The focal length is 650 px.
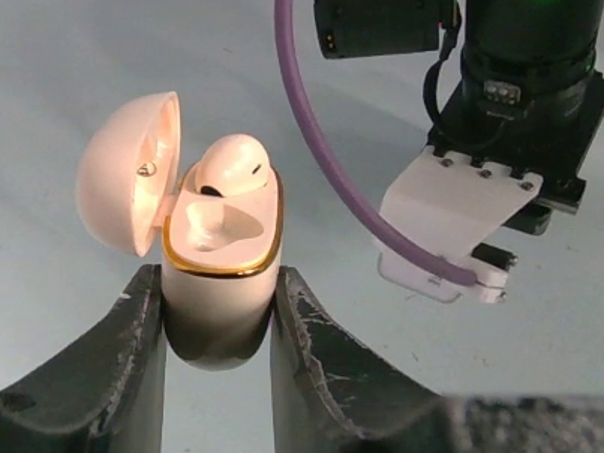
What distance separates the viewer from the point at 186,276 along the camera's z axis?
0.378ft

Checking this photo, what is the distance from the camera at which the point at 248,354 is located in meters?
0.129

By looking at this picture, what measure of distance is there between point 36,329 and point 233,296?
0.312 metres

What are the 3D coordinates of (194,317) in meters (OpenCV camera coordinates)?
(-0.020, 0.017, 0.120)

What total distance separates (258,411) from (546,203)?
190 millimetres

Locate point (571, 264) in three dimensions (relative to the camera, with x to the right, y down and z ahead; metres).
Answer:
(0.167, 0.023, 0.425)

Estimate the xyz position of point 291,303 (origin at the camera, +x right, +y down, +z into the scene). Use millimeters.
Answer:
(-2, 14, 118)

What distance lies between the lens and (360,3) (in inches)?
10.96

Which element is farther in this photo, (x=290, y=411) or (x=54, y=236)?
(x=54, y=236)

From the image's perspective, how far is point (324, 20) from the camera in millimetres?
285

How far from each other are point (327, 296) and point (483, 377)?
0.100 m

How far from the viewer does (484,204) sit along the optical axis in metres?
0.310

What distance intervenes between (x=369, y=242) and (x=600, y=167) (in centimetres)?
17.1

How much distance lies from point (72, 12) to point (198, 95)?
143 millimetres

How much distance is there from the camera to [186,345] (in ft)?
0.410

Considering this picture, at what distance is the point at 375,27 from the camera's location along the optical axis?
0.284 metres

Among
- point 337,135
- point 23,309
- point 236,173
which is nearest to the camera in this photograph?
point 236,173

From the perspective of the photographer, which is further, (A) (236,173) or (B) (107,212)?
(A) (236,173)

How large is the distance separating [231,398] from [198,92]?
228mm

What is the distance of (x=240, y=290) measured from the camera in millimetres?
118

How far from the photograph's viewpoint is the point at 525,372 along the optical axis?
0.391 meters

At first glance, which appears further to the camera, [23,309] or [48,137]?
[48,137]

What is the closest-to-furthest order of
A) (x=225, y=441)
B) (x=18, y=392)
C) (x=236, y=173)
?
(x=18, y=392), (x=236, y=173), (x=225, y=441)
